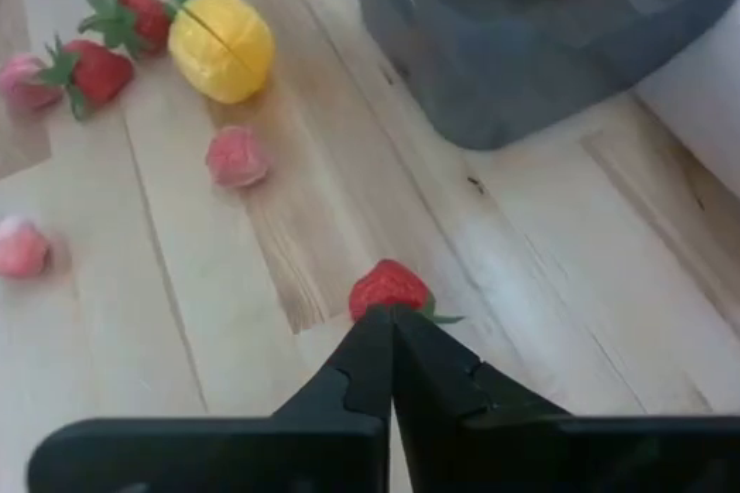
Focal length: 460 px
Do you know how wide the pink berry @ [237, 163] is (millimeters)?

roughly 25 mm

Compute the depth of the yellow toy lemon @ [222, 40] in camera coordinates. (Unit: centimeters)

20.8 cm.

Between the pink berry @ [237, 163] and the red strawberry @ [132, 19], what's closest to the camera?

That's the pink berry.

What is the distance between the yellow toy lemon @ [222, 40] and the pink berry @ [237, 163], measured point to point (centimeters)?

About 5.7 cm.

